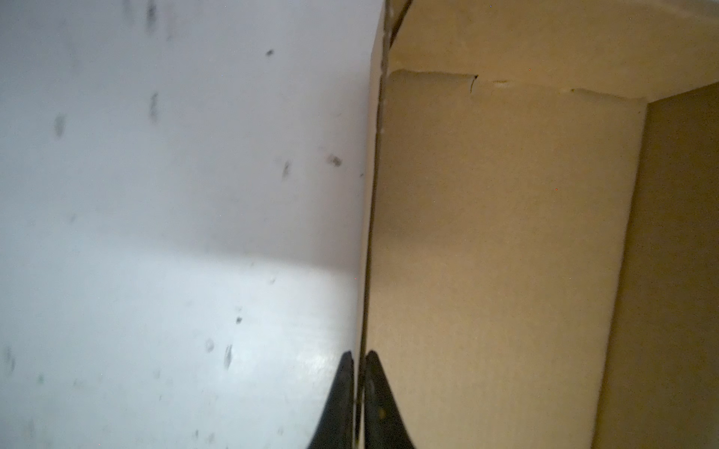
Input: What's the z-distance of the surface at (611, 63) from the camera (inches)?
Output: I'd say 4.1 inches.
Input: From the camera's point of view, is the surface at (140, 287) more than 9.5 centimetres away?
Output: Yep
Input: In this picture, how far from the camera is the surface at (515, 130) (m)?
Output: It's 0.124 metres away.
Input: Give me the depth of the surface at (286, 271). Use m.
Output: Close to 0.130 metres.
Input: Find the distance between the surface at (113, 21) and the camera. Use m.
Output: It's 0.110 metres away.
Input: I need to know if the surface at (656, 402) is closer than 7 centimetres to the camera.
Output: Nope
